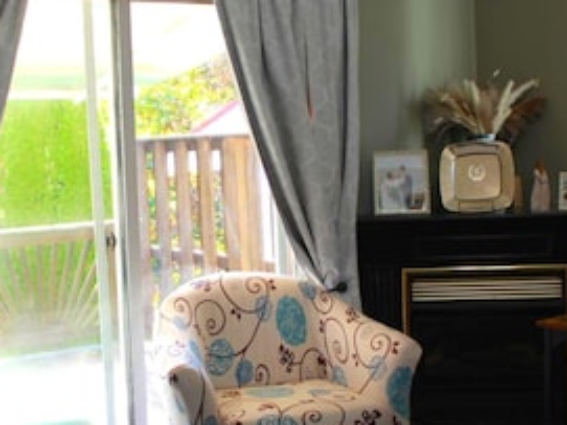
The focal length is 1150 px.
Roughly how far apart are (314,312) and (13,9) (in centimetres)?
153

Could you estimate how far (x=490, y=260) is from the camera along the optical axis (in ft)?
14.8

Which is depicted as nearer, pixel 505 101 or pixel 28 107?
pixel 28 107

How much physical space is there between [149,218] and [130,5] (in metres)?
0.79

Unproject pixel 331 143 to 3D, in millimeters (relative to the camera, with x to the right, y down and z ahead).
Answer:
(187, -270, 4535)

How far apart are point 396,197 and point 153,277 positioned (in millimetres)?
1038

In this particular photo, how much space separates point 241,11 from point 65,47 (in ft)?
2.22

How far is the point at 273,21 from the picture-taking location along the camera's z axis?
4.35 metres

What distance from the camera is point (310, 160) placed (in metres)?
4.44

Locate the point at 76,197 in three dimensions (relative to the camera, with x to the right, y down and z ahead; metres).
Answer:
(-0.74, -0.05, 4.08)

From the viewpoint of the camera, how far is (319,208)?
176 inches

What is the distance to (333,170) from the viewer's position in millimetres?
4537

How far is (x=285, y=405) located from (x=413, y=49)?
1864 mm

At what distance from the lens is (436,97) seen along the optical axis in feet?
16.1

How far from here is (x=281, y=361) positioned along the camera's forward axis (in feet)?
13.6

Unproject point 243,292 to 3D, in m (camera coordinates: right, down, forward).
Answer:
(-0.14, 0.29, 4.15)

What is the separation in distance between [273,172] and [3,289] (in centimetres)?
111

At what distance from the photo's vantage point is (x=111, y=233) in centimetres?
417

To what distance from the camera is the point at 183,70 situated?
4.39 metres
